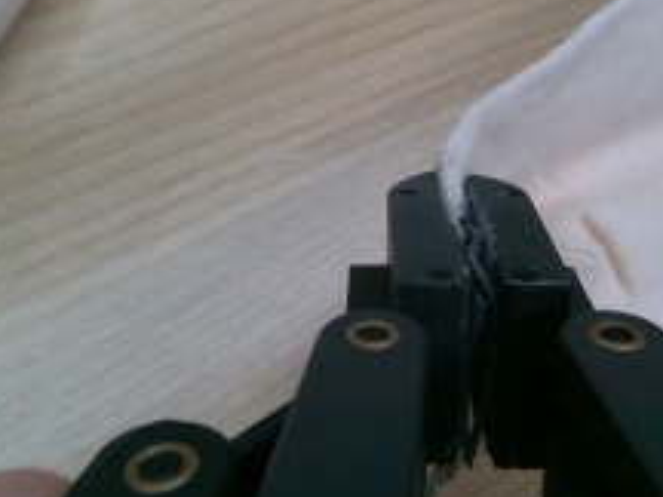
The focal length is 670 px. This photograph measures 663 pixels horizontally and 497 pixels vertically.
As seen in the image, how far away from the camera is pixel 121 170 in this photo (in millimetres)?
124

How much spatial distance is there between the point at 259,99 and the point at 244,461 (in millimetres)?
88

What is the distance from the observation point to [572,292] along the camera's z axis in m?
0.079

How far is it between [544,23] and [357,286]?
11.2cm

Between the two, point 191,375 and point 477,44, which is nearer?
point 191,375

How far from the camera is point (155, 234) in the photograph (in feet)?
0.393

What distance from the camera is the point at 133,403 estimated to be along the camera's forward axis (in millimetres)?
107

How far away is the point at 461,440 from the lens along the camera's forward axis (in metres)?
0.086

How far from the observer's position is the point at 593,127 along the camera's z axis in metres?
0.134

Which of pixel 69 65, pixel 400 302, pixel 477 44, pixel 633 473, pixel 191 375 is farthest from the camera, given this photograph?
pixel 477 44

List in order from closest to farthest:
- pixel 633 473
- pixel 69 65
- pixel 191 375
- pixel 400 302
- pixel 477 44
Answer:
pixel 633 473 → pixel 400 302 → pixel 191 375 → pixel 69 65 → pixel 477 44

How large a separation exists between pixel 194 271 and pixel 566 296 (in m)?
0.066

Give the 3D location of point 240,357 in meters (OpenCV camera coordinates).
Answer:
(-0.015, 0.018, 0.113)

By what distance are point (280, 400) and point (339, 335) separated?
4.1 cm

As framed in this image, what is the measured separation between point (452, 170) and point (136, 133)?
0.062m

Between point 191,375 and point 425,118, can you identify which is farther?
point 425,118

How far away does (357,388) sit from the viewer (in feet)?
0.217

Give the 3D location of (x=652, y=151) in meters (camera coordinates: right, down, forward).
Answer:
(0.071, -0.021, 0.141)

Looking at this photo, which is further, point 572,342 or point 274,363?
point 274,363

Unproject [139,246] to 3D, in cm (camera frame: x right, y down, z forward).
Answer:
(-3.3, 0.0, 11.8)

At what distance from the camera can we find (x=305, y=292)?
0.395 ft

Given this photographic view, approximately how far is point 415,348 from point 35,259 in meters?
0.072

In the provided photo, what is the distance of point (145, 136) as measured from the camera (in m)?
0.128
